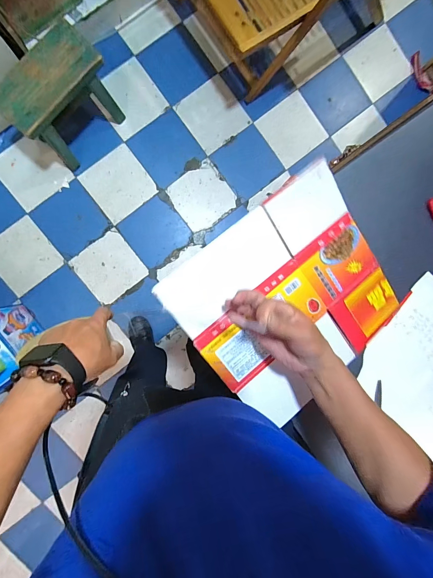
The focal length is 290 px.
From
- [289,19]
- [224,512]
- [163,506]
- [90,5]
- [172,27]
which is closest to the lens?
[224,512]

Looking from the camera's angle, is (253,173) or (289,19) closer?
(289,19)

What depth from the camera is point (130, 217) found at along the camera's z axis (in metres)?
1.229

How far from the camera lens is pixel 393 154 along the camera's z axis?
517 millimetres

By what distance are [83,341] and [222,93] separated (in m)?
1.276

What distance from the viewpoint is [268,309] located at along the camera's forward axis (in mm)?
354

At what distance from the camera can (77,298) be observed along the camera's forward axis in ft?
3.960

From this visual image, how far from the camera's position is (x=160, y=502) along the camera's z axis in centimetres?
24.2

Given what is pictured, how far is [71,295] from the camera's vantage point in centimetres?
120.3

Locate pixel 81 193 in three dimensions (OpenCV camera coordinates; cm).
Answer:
(-55.4, -39.3, 119.6)

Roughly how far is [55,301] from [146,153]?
71.9cm

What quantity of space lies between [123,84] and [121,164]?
0.329 meters

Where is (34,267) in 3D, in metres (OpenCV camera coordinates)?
(-0.742, -0.089, 1.187)

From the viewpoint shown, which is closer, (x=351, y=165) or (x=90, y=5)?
(x=351, y=165)

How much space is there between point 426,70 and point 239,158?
92.1cm

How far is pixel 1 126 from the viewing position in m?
1.146

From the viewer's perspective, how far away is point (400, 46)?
1.311 m

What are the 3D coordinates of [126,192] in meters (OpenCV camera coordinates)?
(-0.376, -0.402, 1.212)

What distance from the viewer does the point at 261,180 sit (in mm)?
1277

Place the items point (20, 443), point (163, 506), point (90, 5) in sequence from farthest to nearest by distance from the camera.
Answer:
point (90, 5), point (20, 443), point (163, 506)

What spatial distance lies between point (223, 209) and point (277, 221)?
0.848 metres

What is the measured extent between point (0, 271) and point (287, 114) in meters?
1.377

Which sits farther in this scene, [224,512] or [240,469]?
[240,469]
